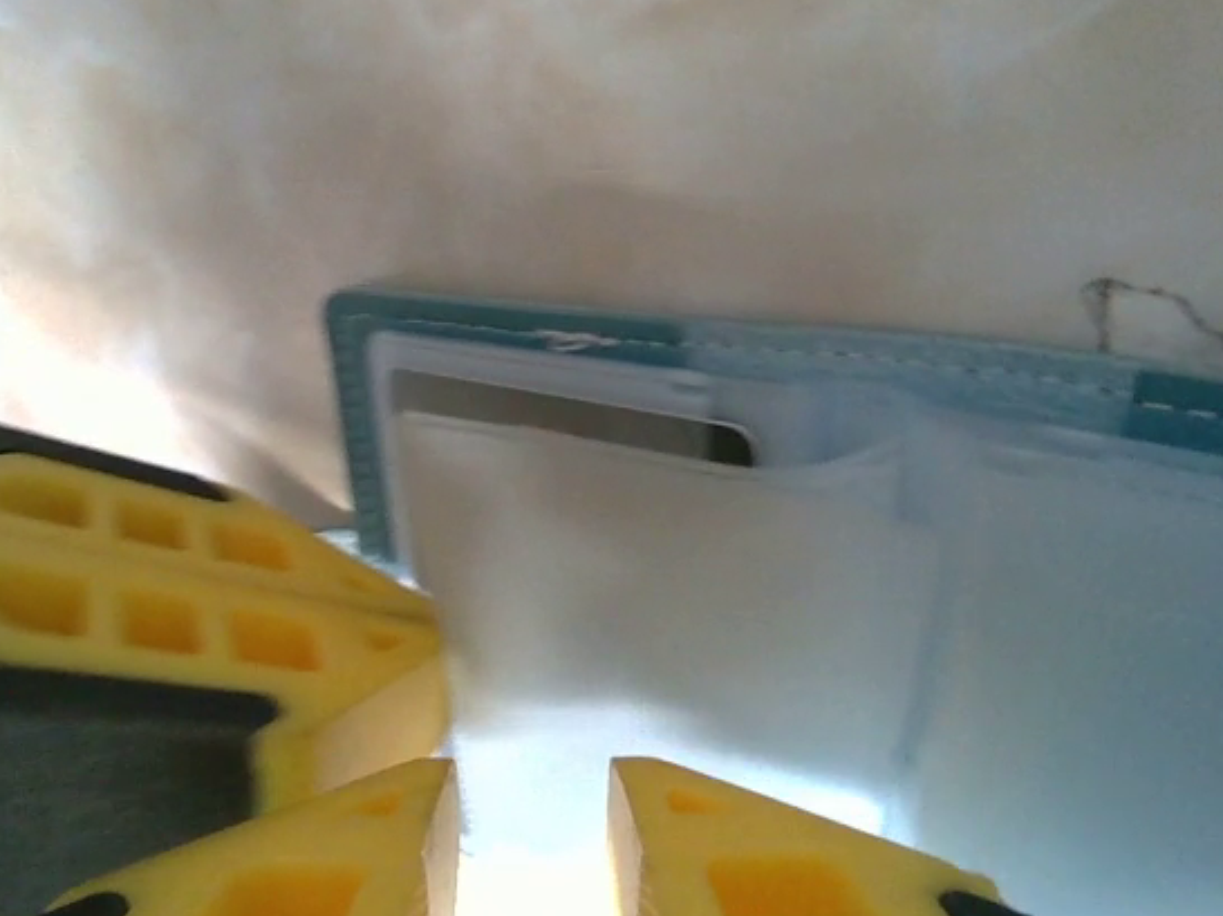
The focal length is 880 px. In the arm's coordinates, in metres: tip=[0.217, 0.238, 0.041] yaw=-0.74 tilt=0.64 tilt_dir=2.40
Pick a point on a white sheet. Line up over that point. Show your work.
White sheet: pixel (664, 569)
Going straight down, the gripper lands at: (661, 665)
Gap right in the image ≈ -0.002 m
Gap up in the image ≈ 0.014 m
Image right, in the arm's axes = (cos(yaw), sin(yaw)) = (cos(-0.74), sin(-0.74)) = (0.738, -0.674)
Image up, in the arm's axes = (-sin(yaw), cos(yaw)) = (0.674, 0.738)
Move = gap right · image right + gap up · image up = -0.002 · (0.738, -0.674) + 0.014 · (0.674, 0.738) = (0.008, 0.012) m
Goal = tip + move = (0.217, 0.238) + (0.008, 0.012) = (0.225, 0.250) m
Length of the move = √(0.008² + 0.012²) = 0.014 m
Lined up before moving (within 0.02 m)? 0.014 < 0.02, so yes
